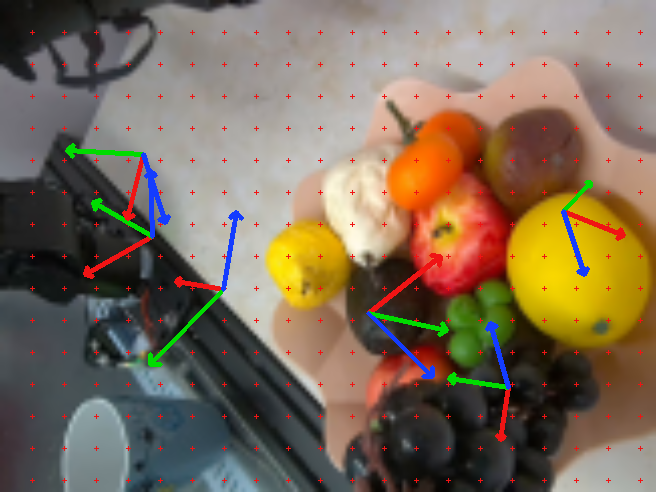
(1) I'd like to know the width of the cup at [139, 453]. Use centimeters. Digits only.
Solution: 7.0
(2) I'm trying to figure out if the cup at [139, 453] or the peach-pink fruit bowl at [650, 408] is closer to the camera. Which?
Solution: peach-pink fruit bowl
